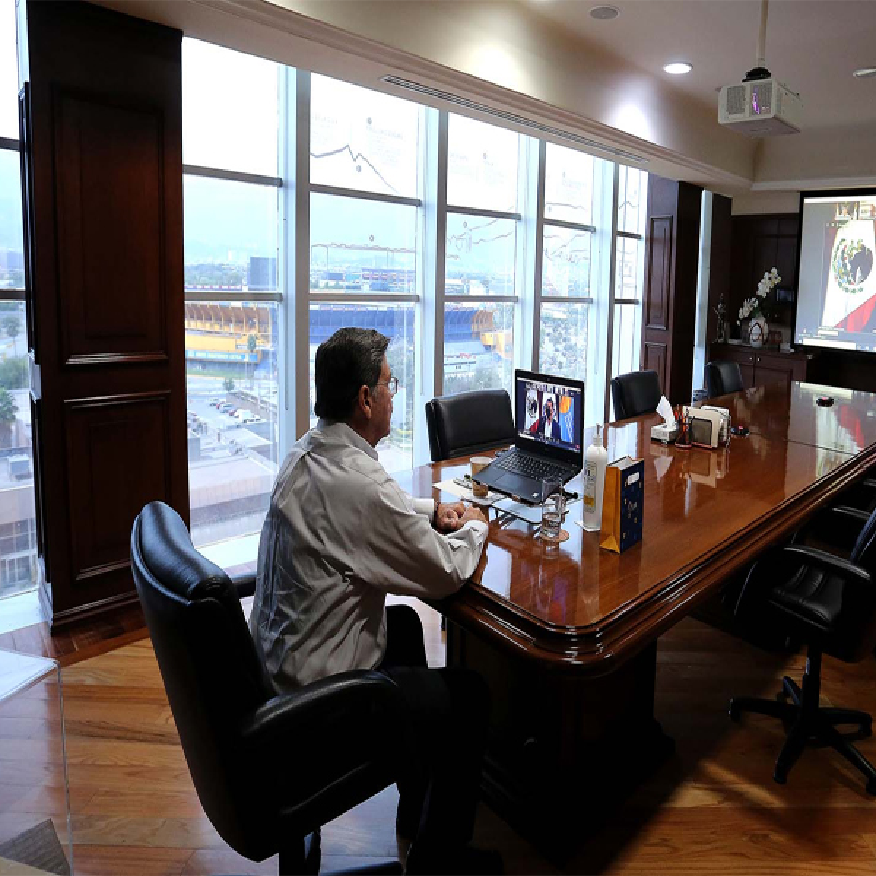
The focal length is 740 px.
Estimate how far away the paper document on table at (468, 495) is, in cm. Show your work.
Opposite edges: (433, 484), (497, 504)
Physical size ≈ 21.7 cm
Size in the image = √((497 − 433)² + (504 − 484)²) = 67 px
Depth = focal length × physical size / size in the image = 740 × 21.7 / 67 = 239.7 cm
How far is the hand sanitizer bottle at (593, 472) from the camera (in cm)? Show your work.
Opposite edges: (598, 424), (589, 532)
Physical size ≈ 29.8 cm
Size in the image = √((598 − 589)² + (532 − 424)²) = 108 px
Depth = focal length × physical size / size in the image = 740 × 29.8 / 108 = 204.2 cm
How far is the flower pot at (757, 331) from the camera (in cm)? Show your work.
Opposite edges: (758, 314), (758, 347)
Physical size ≈ 30.8 cm
Size in the image = 347 − 314 = 33 px
Depth = focal length × physical size / size in the image = 740 × 30.8 / 33 = 690.7 cm
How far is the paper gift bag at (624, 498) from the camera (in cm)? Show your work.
Opposite edges: (627, 456), (619, 553)
Physical size ≈ 25.6 cm
Size in the image = √((627 − 619)² + (553 − 456)²) = 97 px
Depth = focal length × physical size / size in the image = 740 × 25.6 / 97 = 195.3 cm
